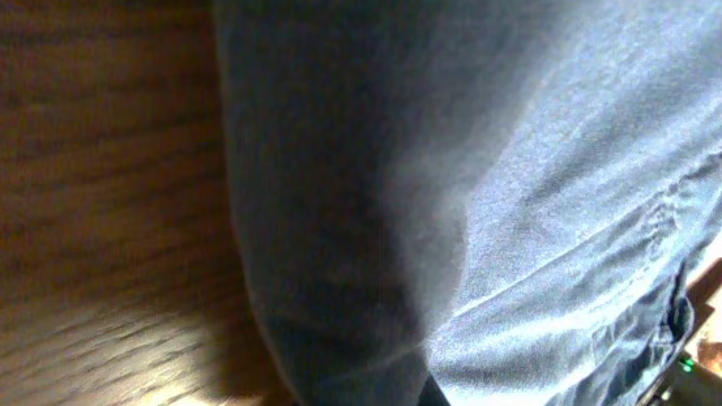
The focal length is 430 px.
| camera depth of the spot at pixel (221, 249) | 68 mm. |
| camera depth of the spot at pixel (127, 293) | 62 mm. |
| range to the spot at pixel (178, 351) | 72 mm. |
